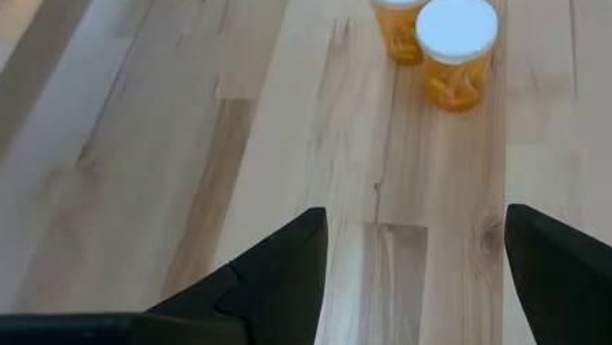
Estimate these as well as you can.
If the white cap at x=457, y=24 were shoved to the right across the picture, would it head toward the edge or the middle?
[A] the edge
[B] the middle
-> A
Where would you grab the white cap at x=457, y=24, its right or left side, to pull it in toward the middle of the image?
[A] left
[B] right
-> A
